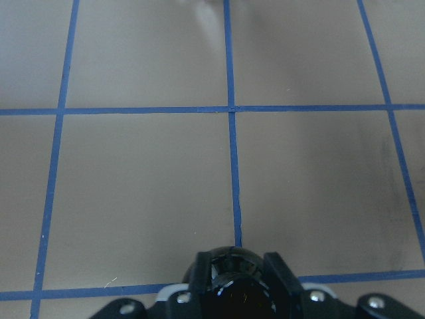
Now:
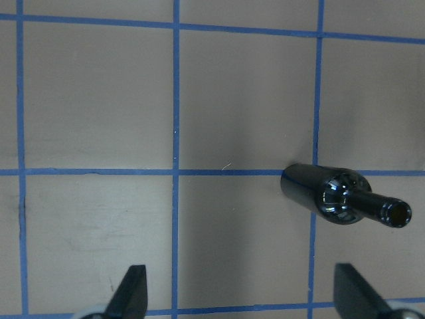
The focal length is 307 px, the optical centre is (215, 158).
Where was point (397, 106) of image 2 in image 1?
[345, 184]
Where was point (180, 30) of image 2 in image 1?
[65, 116]
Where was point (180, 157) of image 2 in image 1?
[47, 273]
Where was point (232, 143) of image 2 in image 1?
[121, 248]
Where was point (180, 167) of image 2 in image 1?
[44, 287]
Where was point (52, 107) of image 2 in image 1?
out of view
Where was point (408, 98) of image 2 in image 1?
[357, 173]
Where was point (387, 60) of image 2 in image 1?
[320, 131]
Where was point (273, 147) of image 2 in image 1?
[180, 249]
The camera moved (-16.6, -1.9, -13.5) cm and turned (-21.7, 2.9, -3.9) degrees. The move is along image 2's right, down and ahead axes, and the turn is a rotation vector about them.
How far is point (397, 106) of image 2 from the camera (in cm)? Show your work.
Same point in image 1: (345, 184)
Lens distortion: small
Corrected for the turn = (345, 184) rotated by (21.7, -2.9, 3.9) degrees = (333, 74)
Parallax in x = 333 - 397 = -64 px
Pixels from centre = 333 - 215 = 118 px
Depth = (focal length × move right - pixels from centre × move ahead) / parallax = (307 × (-16.6) - 118 × (-13.5)) / (-64) = (-5096.2 - (-1593)) / (-64) = -3503.2 / (-64) = 54.7 cm
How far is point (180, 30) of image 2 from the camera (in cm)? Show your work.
Same point in image 1: (65, 116)
Lens distortion: small
Corrected for the turn = (65, 116) rotated by (21.7, -2.9, 3.9) degrees = (29, -32)
Parallax in x = 29 - 180 = -151 px
Pixels from centre = 29 - 215 = -186 px
Depth = (focal length × move right - pixels from centre × move ahead) / parallax = (307 × (-16.6) - (-186) × (-13.5)) / (-151) = (-5096.2 - 2511) / (-151) = -7607.2 / (-151) = 50.4 cm
